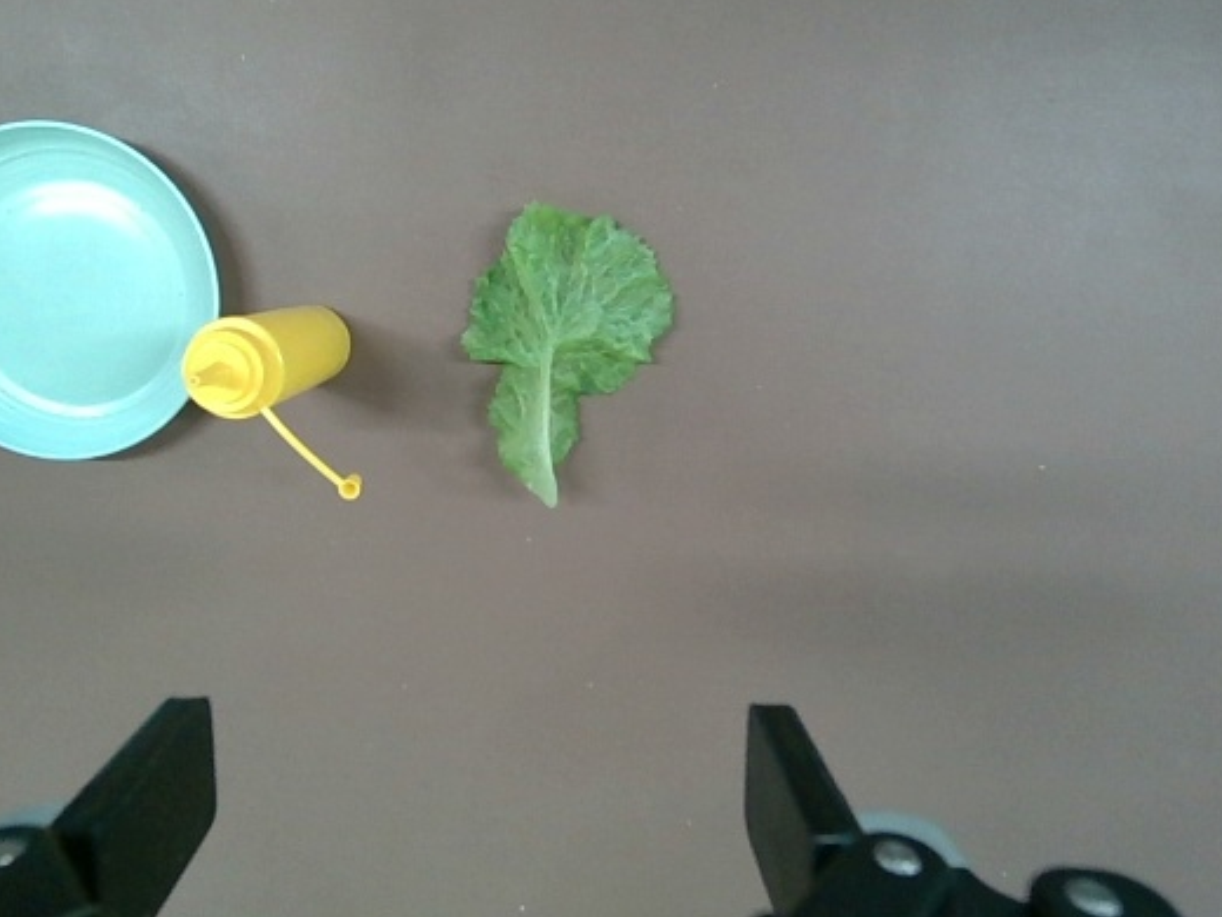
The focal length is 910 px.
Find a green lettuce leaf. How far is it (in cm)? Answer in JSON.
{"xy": [565, 330], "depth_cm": 52.9}
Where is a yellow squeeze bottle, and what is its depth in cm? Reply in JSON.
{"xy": [273, 356], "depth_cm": 42.0}
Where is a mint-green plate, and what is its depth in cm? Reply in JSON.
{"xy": [52, 285], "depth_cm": 54.8}
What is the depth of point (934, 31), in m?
0.520
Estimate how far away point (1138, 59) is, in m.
0.520
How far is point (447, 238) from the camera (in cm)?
54.5
